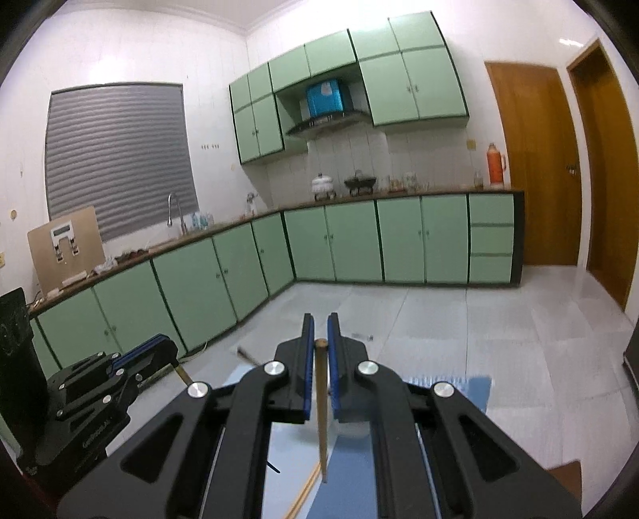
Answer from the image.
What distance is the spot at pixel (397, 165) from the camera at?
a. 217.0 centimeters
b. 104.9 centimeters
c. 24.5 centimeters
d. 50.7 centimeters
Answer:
a
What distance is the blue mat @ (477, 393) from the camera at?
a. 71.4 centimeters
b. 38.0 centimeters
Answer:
b
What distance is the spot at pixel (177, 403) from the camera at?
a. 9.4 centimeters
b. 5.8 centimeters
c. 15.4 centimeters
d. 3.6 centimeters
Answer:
b
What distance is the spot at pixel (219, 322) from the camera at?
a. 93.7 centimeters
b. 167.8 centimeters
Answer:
b
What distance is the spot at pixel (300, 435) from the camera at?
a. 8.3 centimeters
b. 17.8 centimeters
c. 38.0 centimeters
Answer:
c
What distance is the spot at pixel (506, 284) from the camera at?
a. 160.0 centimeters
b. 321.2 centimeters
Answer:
a
